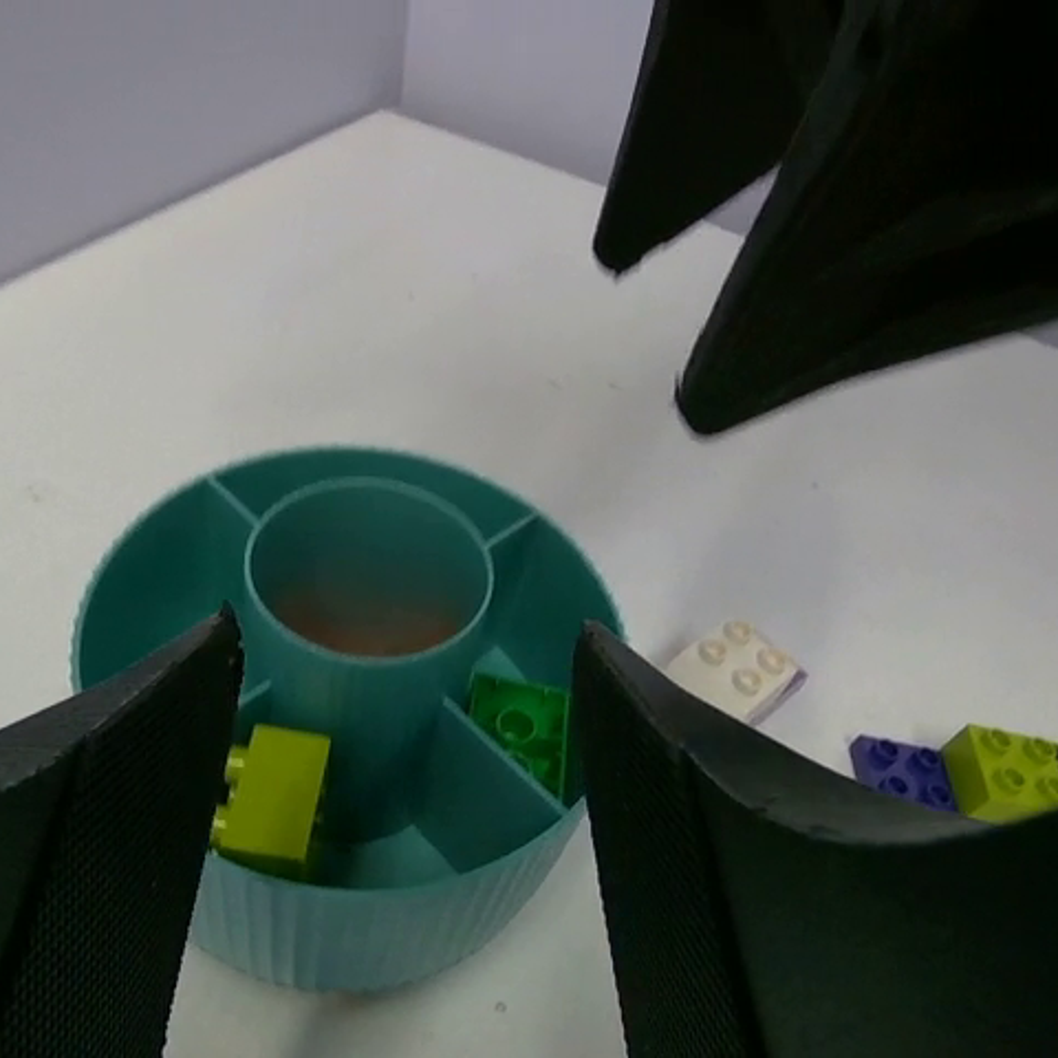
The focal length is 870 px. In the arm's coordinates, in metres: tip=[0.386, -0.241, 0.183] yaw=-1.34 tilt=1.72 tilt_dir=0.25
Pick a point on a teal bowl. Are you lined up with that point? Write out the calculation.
Teal bowl: at (386, 578)
Spot straight below the gripper: (363, 990)
Gap right in the image ≈ -0.003 m
Gap up in the image ≈ 0.086 m
Image right, in the arm's axes = (cos(yaw), sin(yaw)) = (cos(-1.34), sin(-1.34)) = (0.229, -0.973)
Image up, in the arm's axes = (-sin(yaw), cos(yaw)) = (0.973, 0.229)
Move = gap right × image right + gap up × image up = -0.003 × (0.229, -0.973) + 0.086 × (0.973, 0.229) = (0.083, 0.023) m
Goal = tip + move = (0.386, -0.241) + (0.083, 0.023) = (0.469, -0.218) m
Distance to move = √(0.083² + 0.023²) = 0.086 m
Lined up (within 0.02 m)? 0.086 ≥ 0.02, so no
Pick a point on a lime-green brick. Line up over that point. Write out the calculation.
Lime-green brick: at (1003, 772)
Spot straight below the gripper: (363, 990)
Gap right in the image ≈ 0.222 m
Gap up in the image ≈ 0.073 m
Image right, in the arm's axes = (cos(yaw), sin(yaw)) = (cos(-1.34), sin(-1.34)) = (0.229, -0.973)
Image up, in the arm's axes = (-sin(yaw), cos(yaw)) = (0.973, 0.229)
Move = gap right × image right + gap up × image up = 0.222 × (0.229, -0.973) + 0.073 × (0.973, 0.229) = (0.122, -0.199) m
Goal = tip + move = (0.386, -0.241) + (0.122, -0.199) = (0.508, -0.440) m
Distance to move = √(0.122² + (-0.199)²) = 0.233 m
Already lined up (within 0.02 m)? 0.233 ≥ 0.02, so no
